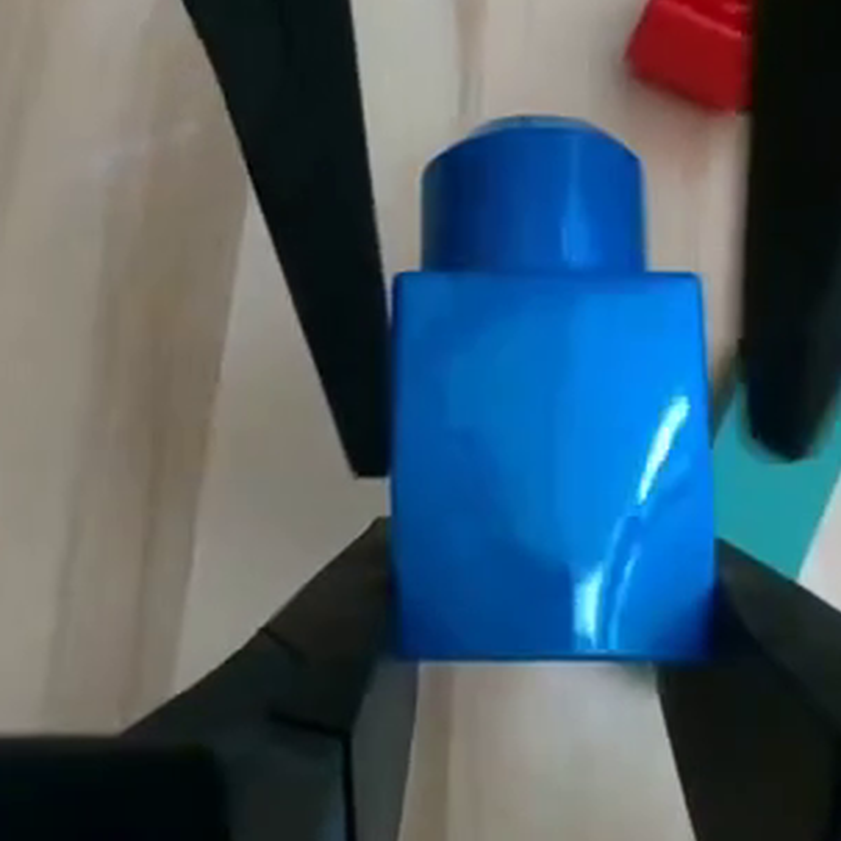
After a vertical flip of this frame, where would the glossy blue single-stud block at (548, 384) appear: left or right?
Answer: Right
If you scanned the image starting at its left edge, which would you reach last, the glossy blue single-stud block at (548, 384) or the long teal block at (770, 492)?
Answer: The long teal block
